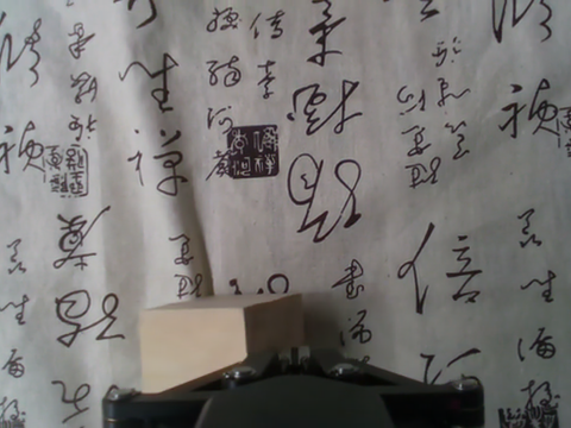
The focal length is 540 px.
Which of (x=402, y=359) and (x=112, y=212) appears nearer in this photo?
(x=402, y=359)

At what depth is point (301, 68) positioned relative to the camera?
32.1cm

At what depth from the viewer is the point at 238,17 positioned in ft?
1.075

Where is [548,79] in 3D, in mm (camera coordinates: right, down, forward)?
(150, -77, 301)

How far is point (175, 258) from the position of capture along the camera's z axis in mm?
327

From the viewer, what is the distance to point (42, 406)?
0.333 meters

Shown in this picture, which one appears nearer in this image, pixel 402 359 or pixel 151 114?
pixel 402 359

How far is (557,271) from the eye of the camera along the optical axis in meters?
0.296

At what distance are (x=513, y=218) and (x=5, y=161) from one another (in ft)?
1.012

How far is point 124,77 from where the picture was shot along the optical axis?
333 millimetres

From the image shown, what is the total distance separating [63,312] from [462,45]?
11.30 inches

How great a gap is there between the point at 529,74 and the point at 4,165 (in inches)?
12.64

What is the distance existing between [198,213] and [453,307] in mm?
159

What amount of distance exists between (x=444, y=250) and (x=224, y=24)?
0.619 feet

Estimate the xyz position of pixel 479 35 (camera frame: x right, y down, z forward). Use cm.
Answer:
(11.2, -10.3, 30.7)

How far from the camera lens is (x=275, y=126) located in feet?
1.057

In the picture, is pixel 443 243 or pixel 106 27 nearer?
pixel 443 243

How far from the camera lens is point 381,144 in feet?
1.025

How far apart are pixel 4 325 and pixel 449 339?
0.267 m

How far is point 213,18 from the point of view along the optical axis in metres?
0.330

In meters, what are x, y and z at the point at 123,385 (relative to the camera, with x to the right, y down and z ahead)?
(-0.097, 0.103, 0.327)
